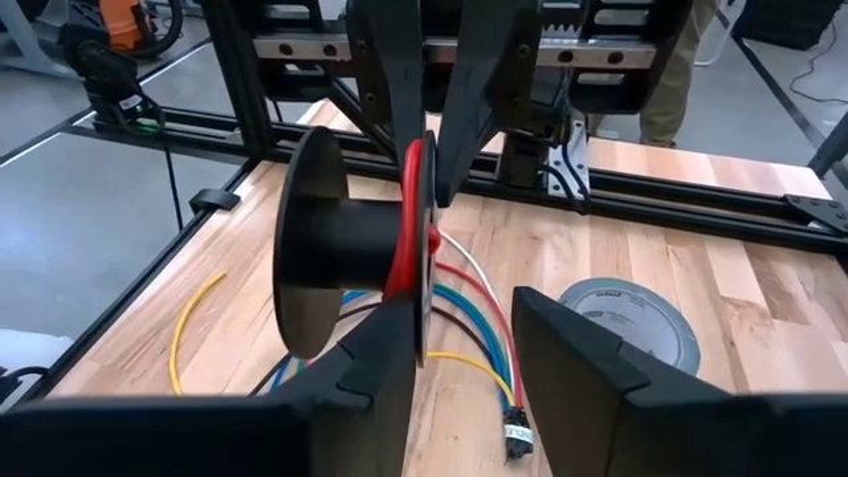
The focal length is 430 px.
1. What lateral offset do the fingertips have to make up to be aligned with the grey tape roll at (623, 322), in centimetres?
16.0 to the right
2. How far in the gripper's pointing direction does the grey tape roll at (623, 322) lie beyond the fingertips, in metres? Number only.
0.219
